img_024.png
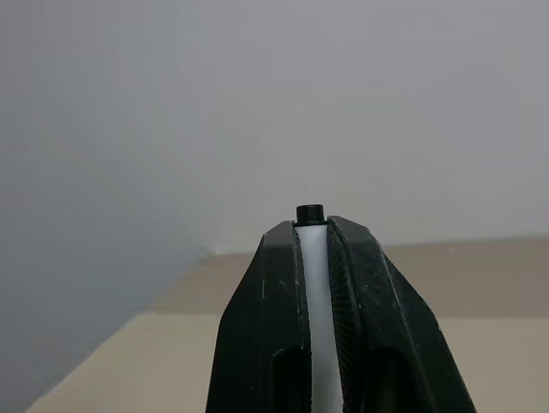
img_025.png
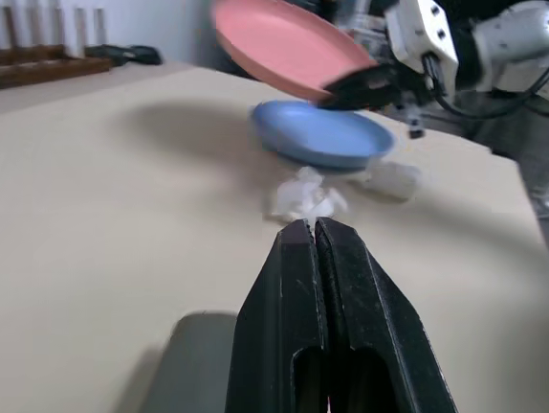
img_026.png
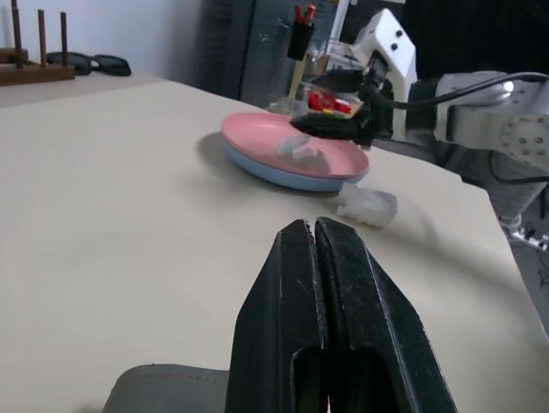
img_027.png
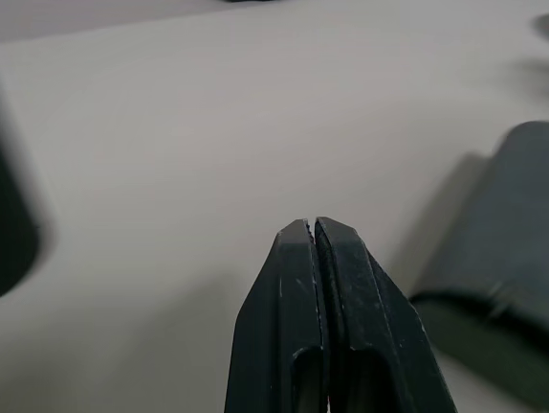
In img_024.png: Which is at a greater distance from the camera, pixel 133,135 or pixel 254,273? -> Pixel 133,135.
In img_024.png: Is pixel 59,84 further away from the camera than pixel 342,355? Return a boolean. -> True
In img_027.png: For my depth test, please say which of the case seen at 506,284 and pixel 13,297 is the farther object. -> Pixel 13,297.
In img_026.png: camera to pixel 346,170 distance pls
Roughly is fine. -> 0.46 m.
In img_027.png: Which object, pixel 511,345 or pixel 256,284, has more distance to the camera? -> Pixel 511,345.
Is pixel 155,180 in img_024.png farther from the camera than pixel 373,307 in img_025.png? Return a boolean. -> True
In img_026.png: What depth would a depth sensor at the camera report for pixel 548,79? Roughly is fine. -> 0.30 m.
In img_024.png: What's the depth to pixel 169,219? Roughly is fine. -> 0.75 m.
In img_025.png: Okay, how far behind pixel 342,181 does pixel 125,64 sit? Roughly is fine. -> 0.32 m.
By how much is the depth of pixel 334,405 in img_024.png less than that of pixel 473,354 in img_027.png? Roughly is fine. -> 0.05 m.
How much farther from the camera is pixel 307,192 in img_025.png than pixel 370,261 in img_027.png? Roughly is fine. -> 0.26 m.
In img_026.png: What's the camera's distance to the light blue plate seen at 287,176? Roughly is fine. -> 0.39 m.
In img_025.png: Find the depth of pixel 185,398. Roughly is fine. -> 0.15 m.
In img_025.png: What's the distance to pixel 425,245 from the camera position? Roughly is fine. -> 0.33 m.
